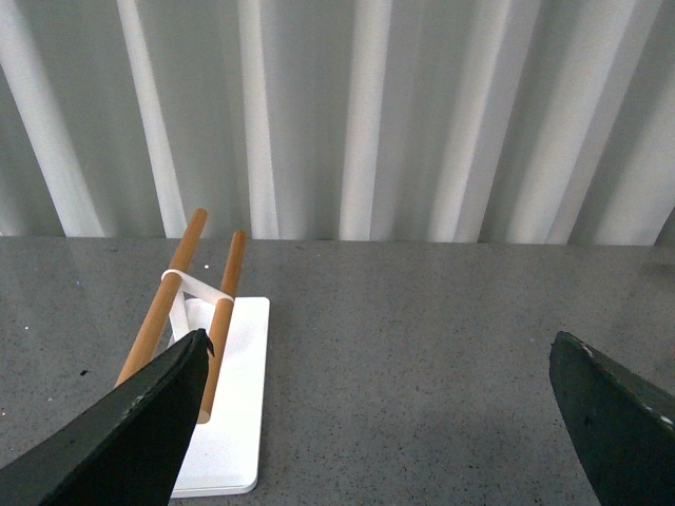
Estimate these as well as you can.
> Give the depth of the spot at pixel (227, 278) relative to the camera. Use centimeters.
40.3 cm, roughly.
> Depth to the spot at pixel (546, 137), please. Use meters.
I'd estimate 0.631 m.
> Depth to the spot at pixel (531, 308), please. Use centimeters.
Close to 56.1 cm.
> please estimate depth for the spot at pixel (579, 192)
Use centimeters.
That's 67.4 cm.
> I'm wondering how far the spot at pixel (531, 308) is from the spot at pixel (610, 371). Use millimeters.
About 523 mm.
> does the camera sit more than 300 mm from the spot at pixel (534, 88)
yes
